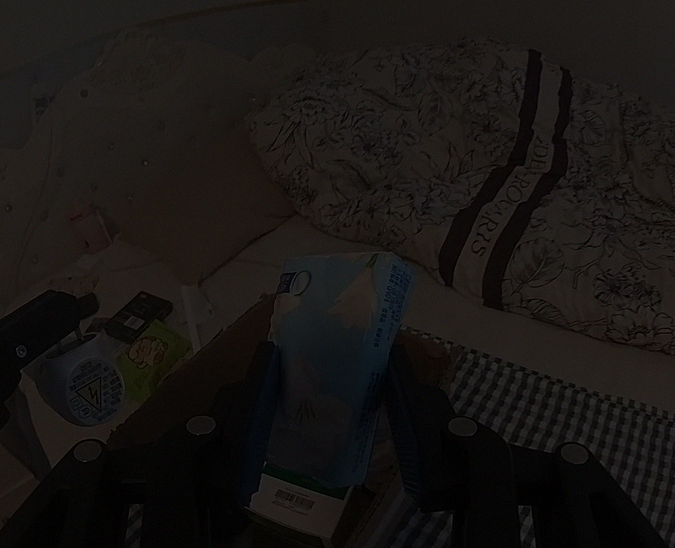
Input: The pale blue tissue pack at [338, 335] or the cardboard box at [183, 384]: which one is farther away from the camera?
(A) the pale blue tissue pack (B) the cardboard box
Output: (B)
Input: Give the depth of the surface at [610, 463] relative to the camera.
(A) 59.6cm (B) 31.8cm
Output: (B)
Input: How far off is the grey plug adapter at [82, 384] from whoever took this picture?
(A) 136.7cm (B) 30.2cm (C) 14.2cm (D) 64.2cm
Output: (C)
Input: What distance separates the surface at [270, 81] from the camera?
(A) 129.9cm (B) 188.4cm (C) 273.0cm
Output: (A)
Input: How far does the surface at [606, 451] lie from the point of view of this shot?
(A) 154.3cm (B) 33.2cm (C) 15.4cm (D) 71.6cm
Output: (B)
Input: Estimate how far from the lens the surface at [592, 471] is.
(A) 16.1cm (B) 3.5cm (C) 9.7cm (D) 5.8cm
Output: (D)
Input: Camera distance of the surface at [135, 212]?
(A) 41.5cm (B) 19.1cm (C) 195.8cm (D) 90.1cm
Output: (D)
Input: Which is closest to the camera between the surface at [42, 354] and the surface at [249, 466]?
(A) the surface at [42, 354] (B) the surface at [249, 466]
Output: (B)
